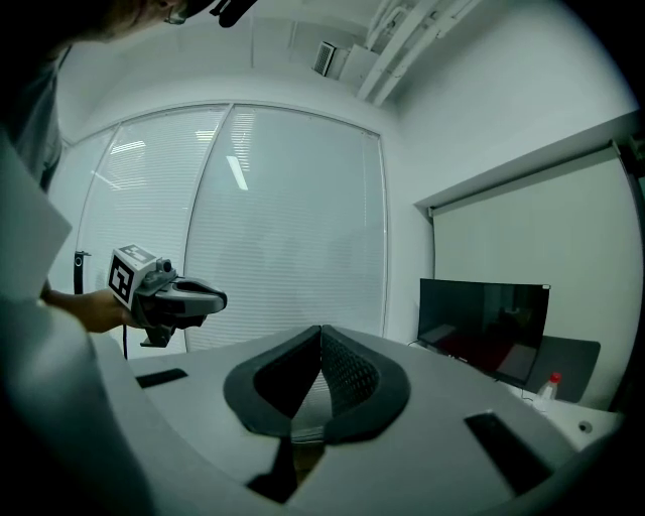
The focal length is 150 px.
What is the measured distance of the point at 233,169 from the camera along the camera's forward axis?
2.338ft

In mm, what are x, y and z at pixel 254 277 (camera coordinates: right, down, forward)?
(-351, 115, 714)

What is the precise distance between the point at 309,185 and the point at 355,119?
0.81 meters

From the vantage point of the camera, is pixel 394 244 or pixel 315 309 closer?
pixel 315 309

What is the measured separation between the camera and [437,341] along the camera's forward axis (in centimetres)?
62.1

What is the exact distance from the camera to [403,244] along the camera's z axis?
1009 mm

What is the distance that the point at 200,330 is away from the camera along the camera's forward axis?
59.3cm

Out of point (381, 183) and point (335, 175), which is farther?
point (381, 183)

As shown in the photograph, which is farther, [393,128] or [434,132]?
[393,128]

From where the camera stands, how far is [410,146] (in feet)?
3.54

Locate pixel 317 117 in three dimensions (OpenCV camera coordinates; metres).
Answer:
(-0.053, -1.028, 0.911)

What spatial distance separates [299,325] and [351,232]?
0.61m

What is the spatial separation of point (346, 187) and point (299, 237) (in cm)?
44.5

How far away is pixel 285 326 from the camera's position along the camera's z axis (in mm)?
740

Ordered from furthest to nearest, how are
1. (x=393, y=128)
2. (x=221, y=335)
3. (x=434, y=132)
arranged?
(x=393, y=128) → (x=434, y=132) → (x=221, y=335)

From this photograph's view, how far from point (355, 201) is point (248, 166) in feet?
2.21

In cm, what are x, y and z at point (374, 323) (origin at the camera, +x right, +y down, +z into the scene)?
(31.9, 44.3, 91.1)

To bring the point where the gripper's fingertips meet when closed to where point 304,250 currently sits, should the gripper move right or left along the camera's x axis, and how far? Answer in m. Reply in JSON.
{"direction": "left", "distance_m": 0.100}

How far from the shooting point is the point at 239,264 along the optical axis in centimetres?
69.5

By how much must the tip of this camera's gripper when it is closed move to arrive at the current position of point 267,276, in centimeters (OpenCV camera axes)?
(-28.2, 5.8, 62.8)

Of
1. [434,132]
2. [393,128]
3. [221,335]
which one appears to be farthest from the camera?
[393,128]

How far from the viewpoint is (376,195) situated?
0.99m

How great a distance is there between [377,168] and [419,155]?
1.333ft

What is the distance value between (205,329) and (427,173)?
1.71m

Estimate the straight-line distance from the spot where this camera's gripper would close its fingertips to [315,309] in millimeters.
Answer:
737

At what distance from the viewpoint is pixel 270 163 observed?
781mm

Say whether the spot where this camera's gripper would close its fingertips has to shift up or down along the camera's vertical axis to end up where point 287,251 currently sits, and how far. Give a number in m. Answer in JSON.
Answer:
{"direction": "up", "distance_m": 0.070}
